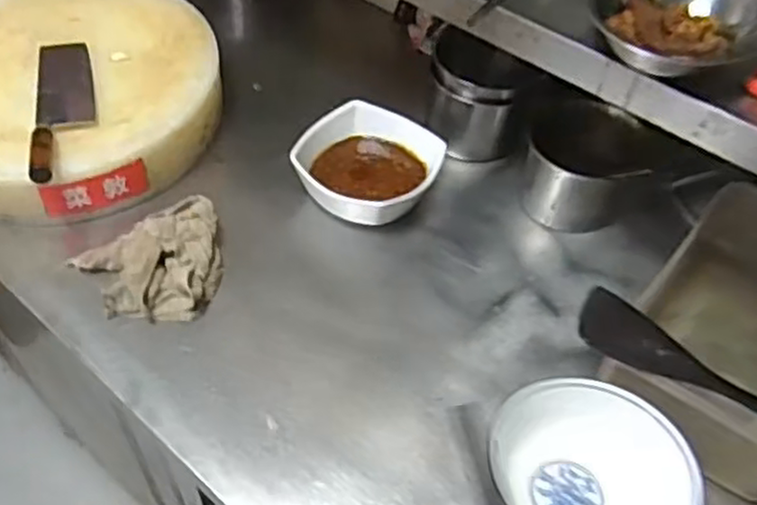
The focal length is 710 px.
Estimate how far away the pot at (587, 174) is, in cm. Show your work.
Opposite edges: (584, 99), (584, 232)
Physical size ~ 17.8 cm
Size in the image = 232 - 99 = 133 px
Depth = focal length * physical size / size in the image = 710 * 17.8 / 133 = 95.0 cm
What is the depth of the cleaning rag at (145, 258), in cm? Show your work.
Opposite edges: (103, 304), (221, 238)
Physical size ~ 17.0 cm
Size in the image = sqrt((221 - 103)**2 + (304 - 238)**2) = 135 px
Depth = focal length * physical size / size in the image = 710 * 17.0 / 135 = 89.4 cm
